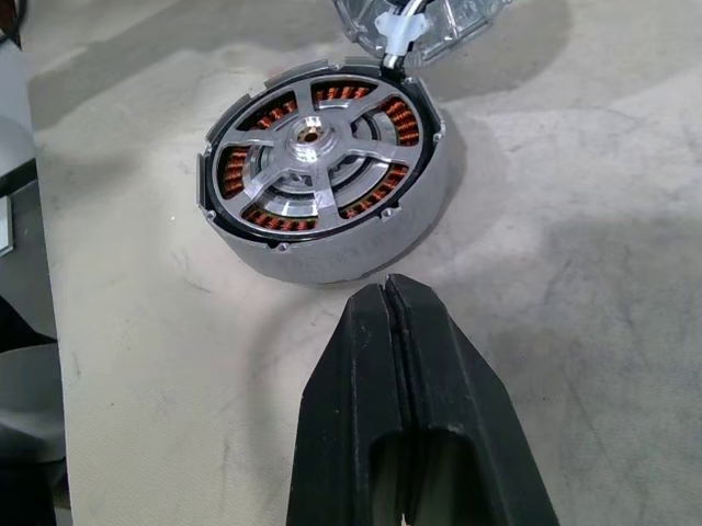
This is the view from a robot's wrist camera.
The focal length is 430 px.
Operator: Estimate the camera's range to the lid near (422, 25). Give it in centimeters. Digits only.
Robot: 14.6
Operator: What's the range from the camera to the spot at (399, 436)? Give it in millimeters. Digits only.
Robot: 58
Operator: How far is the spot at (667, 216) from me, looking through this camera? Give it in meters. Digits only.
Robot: 0.149
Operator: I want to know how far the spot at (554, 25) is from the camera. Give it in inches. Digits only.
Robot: 8.1
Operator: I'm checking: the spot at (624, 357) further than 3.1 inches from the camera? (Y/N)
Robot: Y.
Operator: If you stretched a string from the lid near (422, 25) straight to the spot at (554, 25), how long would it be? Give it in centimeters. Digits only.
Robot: 10.0
